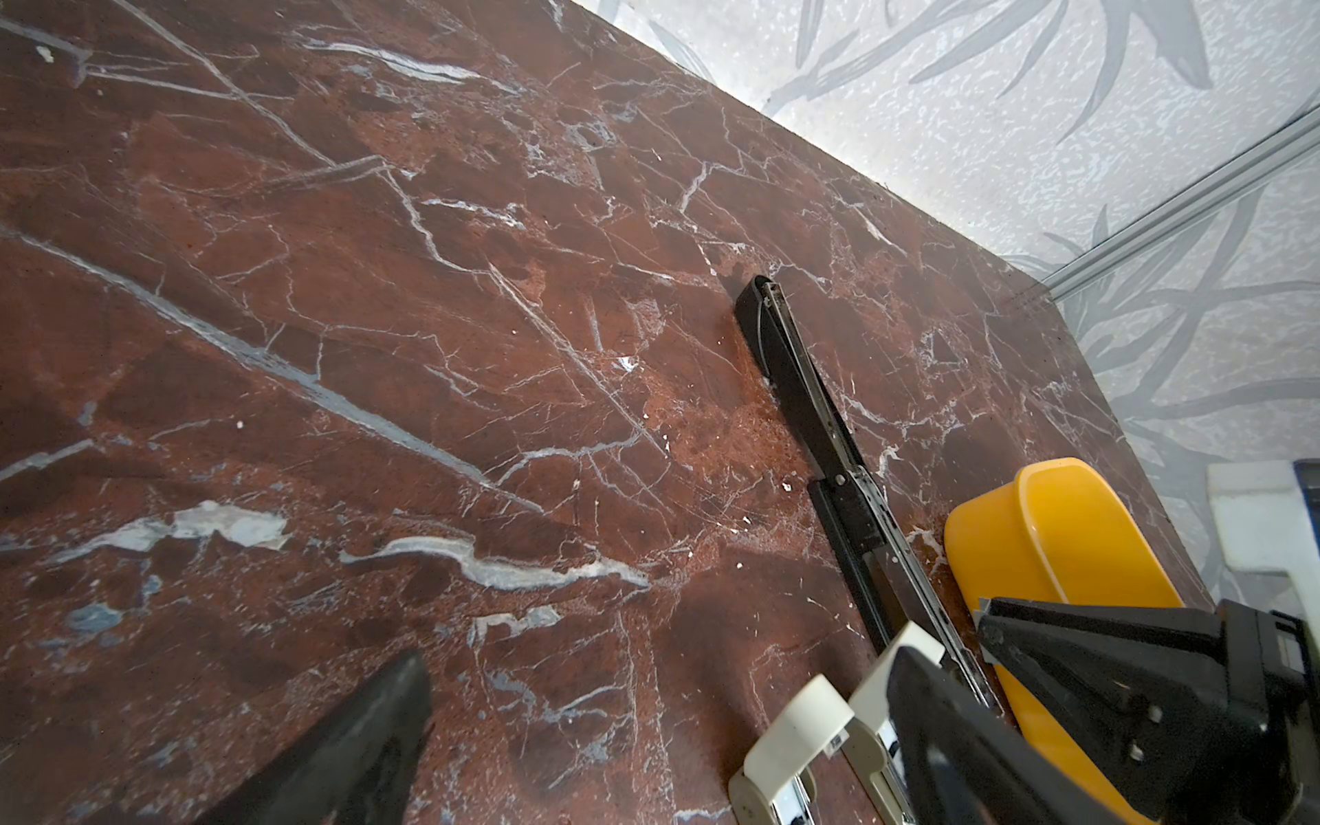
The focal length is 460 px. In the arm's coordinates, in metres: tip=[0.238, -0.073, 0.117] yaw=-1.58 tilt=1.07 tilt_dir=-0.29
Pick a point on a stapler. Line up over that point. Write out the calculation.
Stapler: at (806, 421)
Going straight down, the gripper lands at: (520, 693)
Error right in the picture: about 0.161 m
Error up in the picture: about 0.144 m
Picture right, in the arm's axes = (cos(yaw), sin(yaw)) = (cos(-1.58), sin(-1.58)) = (-0.009, -1.000)
Picture up, in the arm's axes = (-sin(yaw), cos(yaw)) = (1.000, -0.009)
Move = error right * picture right + error up * picture up = 0.161 * (-0.009, -1.000) + 0.144 * (1.000, -0.009) = (0.143, -0.162) m
Goal = tip + move = (0.238, -0.073) + (0.143, -0.162) = (0.381, -0.235) m
Distance to move = sqrt(0.143^2 + (-0.162)^2) = 0.216 m
Lined up before the move (within 0.02 m)? 0.216 >= 0.02, so no
